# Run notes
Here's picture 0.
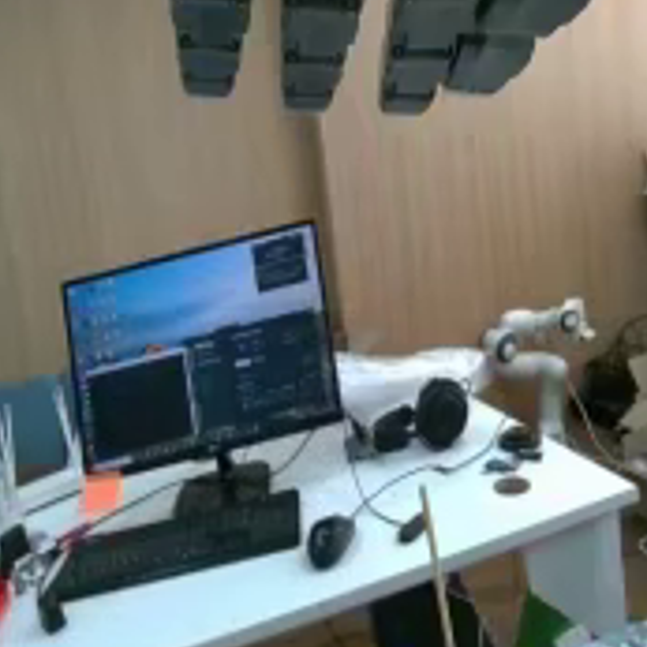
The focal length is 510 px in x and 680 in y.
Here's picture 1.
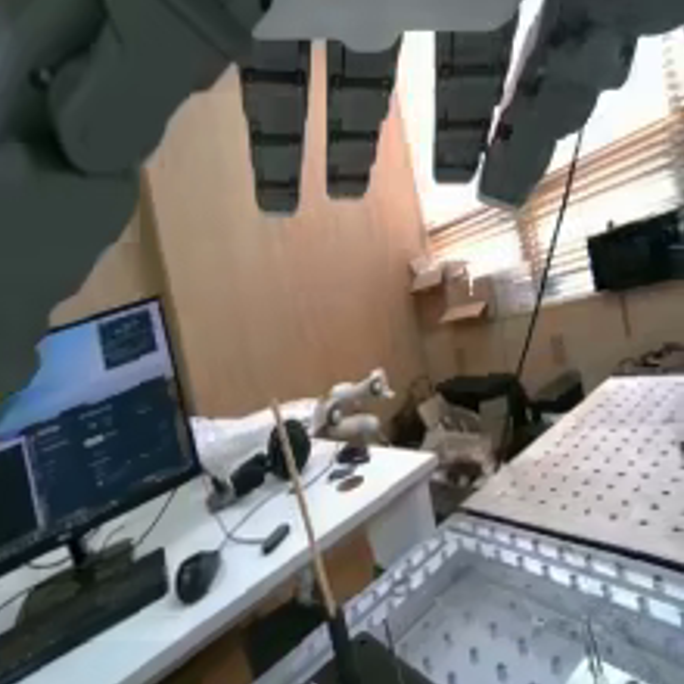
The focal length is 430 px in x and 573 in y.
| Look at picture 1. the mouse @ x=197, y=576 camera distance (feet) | 2.1 |
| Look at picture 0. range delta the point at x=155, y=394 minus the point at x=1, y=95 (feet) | -4.7 |
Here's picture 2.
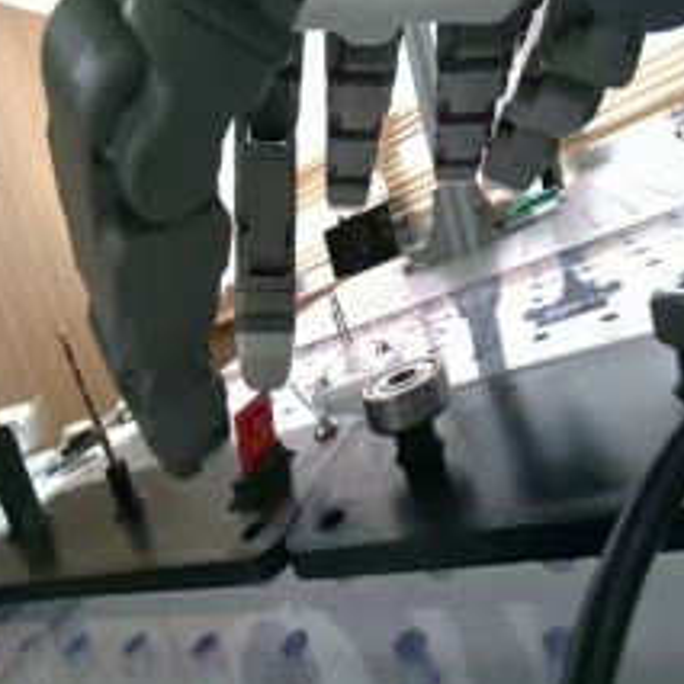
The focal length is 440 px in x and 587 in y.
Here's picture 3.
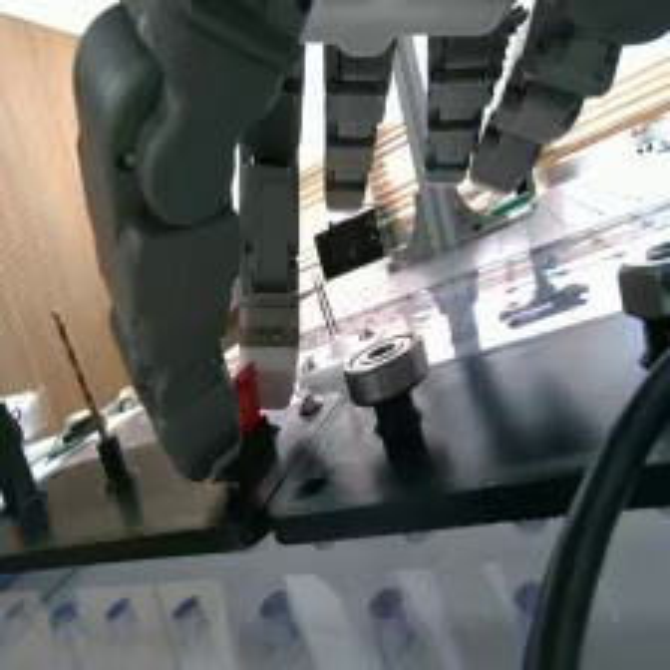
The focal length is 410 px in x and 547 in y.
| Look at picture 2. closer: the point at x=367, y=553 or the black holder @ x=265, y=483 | point at x=367, y=553 |
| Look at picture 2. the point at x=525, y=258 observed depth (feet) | 1.0 |
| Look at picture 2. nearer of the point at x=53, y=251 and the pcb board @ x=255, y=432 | pcb board @ x=255, y=432 |
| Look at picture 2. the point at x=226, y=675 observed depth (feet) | 0.3 |
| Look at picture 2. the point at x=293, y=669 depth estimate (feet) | 0.3 |
